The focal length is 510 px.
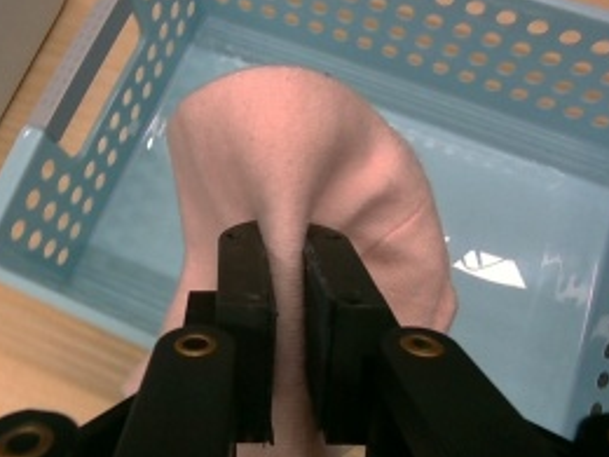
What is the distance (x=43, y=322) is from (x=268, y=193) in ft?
0.73

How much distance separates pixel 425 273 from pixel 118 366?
19.4 centimetres

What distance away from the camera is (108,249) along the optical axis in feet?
0.90

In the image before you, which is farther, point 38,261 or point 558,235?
point 558,235

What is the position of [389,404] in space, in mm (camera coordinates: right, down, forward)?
(11, 23, 68)

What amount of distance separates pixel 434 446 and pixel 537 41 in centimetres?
25.3

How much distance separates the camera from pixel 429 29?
10.77 inches

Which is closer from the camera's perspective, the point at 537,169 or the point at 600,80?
the point at 600,80

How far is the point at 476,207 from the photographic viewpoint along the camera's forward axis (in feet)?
0.99

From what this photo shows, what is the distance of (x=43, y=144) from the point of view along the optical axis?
0.682ft

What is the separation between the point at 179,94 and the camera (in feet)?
1.00

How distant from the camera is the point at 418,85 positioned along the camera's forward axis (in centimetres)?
31.4

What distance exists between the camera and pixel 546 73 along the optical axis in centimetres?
27.8

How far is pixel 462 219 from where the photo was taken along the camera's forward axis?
300 mm

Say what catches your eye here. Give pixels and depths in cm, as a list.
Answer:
- pale pink sock (289, 176): 9.9 cm
- light blue perforated basket (490, 57): 27.9 cm

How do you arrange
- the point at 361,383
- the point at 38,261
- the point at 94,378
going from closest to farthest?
the point at 361,383 < the point at 38,261 < the point at 94,378

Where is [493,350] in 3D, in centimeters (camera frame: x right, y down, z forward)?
(9.8, 6.4, 28.2)

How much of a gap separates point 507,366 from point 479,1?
182 mm
